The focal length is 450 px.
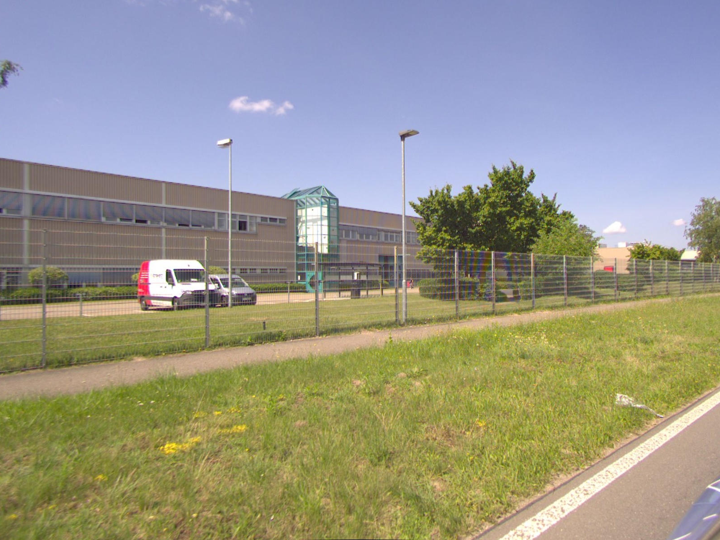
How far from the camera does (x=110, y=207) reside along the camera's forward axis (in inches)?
1469

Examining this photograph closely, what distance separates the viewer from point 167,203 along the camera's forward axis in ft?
134

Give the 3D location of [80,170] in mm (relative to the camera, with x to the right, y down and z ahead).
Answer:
(-22402, -7708, 35885)

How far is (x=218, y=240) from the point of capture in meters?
44.3

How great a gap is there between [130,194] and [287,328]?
34848 mm

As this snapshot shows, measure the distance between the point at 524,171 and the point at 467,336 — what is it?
20549 mm

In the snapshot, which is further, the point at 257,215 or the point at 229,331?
the point at 257,215

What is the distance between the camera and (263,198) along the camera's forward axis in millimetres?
48006

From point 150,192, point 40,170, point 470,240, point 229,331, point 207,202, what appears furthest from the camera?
point 207,202

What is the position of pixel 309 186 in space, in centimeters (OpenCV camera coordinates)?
(-599, -953, 5302)

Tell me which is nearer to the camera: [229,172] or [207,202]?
[229,172]

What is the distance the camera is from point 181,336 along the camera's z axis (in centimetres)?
891

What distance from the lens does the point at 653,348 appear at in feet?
27.4

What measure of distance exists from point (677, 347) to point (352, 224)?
50178 mm

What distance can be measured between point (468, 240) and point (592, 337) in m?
18.6

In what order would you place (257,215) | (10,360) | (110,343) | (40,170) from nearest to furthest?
(10,360), (110,343), (40,170), (257,215)

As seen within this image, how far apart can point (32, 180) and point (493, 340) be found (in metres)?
37.7

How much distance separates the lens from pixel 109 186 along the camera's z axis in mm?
37411

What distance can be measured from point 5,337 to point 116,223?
3349cm

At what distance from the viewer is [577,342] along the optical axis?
348 inches

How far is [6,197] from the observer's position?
32.5m

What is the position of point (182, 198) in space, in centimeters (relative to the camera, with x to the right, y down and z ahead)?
(-1654, -645, 4182)

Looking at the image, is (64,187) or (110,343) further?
(64,187)
